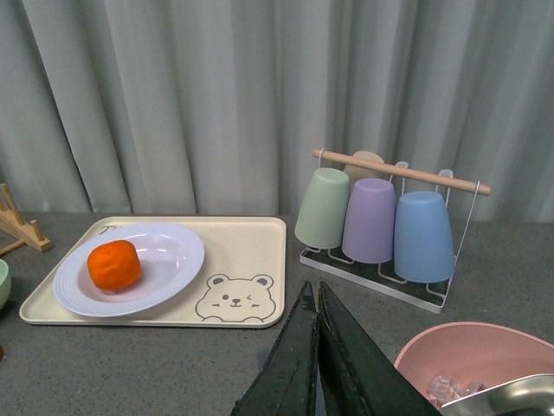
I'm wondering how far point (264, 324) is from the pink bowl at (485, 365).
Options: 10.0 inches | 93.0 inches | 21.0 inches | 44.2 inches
10.0 inches
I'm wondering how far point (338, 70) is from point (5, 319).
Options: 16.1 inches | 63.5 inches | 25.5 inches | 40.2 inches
25.5 inches
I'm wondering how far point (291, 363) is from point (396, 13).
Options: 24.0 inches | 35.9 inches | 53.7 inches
24.0 inches
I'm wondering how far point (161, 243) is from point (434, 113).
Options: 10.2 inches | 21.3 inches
21.3 inches
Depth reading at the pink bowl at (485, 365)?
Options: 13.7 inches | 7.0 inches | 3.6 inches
13.7 inches
